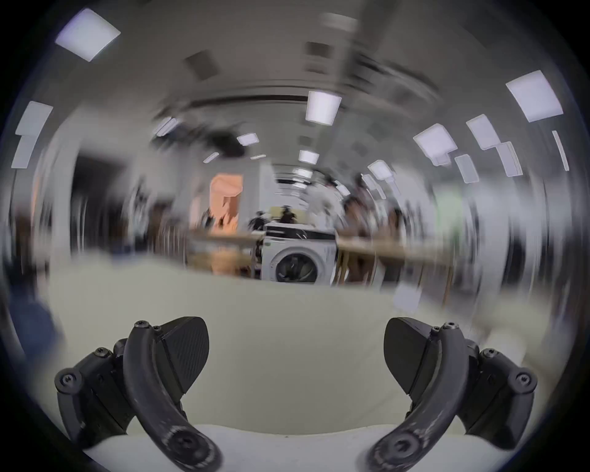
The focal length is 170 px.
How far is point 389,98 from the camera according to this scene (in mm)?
2258

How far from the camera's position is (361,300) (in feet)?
2.46

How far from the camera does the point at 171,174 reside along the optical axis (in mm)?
4639

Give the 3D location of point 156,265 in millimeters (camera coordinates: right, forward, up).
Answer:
(-729, 722, -155)

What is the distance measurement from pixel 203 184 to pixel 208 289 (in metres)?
6.25

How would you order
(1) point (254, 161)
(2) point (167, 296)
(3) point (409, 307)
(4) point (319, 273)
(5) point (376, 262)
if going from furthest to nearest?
(1) point (254, 161), (5) point (376, 262), (4) point (319, 273), (3) point (409, 307), (2) point (167, 296)

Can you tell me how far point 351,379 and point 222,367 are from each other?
29.0 centimetres

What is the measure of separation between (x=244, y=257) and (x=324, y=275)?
816 millimetres

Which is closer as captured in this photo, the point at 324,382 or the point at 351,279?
the point at 324,382

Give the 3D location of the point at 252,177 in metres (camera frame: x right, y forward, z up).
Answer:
(-1.484, 5.756, 2.045)

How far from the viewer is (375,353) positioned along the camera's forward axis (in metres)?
0.39

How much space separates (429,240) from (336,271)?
3.74m

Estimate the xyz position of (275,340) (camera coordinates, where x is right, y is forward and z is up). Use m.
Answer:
(-0.054, 0.423, -0.284)

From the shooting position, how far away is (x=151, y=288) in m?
0.50

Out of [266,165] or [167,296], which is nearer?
[167,296]

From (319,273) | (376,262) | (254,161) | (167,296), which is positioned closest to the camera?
(167,296)

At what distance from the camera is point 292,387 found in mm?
269

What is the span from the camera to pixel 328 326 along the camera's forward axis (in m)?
0.52

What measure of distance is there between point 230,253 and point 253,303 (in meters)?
1.34

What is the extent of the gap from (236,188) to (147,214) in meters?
3.38

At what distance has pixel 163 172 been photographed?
4.28 metres

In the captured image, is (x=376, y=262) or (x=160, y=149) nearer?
(x=376, y=262)

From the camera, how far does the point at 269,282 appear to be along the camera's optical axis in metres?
0.84
